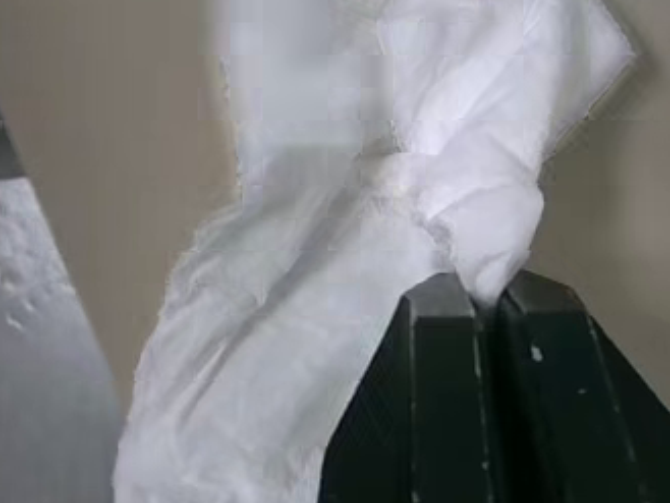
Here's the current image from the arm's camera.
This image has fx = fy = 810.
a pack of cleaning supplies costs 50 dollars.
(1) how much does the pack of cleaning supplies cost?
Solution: it costs 50 dollars.
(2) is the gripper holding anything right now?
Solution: yes, its jaws look to be pinching a crumpled white tissue-like sheet.
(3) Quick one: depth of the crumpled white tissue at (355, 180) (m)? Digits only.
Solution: 0.106
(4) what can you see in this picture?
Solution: there's a crumpled white tissue-like sheet, dark gripper jaws, and a silvery-grey object at the left edge, over a plain brownish surface.
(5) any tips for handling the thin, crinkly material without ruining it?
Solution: grip it lightly and move it slowly, since it looks thin and could tear.
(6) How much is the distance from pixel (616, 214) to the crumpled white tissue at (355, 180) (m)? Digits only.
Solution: 0.038
